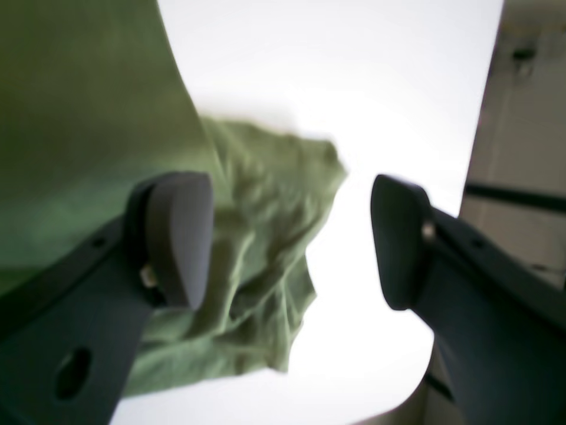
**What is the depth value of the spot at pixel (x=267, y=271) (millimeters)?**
about 208 millimeters

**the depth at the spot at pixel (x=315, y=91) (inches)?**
about 8.7 inches

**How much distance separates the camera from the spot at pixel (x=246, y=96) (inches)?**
about 7.9 inches

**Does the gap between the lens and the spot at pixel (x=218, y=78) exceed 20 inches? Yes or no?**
no

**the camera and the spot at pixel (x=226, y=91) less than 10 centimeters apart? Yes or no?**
no

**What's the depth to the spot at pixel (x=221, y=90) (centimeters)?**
about 19.2 centimeters

